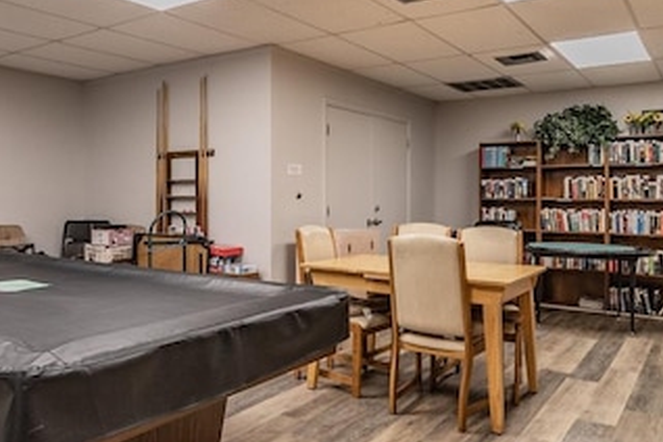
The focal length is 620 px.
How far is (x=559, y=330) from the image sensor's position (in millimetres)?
6114

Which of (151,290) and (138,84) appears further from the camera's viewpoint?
(138,84)

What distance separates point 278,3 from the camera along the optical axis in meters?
3.94

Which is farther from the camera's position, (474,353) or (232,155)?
(232,155)

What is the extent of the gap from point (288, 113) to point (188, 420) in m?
3.37

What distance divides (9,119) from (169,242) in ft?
7.09

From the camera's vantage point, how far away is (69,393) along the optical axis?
1.30m

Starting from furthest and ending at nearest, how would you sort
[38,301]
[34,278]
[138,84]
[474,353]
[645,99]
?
1. [645,99]
2. [138,84]
3. [474,353]
4. [34,278]
5. [38,301]

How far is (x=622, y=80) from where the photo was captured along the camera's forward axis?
6978 mm

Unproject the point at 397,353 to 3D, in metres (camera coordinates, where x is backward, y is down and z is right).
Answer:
(-3.61, 0.73, 0.34)

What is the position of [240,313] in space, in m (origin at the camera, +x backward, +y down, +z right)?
(-1.93, 0.29, -0.29)

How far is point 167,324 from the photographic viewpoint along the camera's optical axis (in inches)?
67.6

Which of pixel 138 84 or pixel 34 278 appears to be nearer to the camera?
pixel 34 278

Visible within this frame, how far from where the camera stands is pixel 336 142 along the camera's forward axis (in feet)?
20.3

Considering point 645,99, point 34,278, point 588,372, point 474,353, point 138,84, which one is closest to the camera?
point 34,278

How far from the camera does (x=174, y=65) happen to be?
18.6ft

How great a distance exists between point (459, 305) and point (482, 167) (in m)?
4.76

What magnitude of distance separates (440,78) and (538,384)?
3.43 m

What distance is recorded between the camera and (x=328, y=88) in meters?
5.94

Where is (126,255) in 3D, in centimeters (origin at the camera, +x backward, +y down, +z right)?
(-562, 32, -194)

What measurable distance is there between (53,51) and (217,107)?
4.90 feet

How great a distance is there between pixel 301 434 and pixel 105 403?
1.99 metres

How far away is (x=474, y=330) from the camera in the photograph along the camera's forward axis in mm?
3678
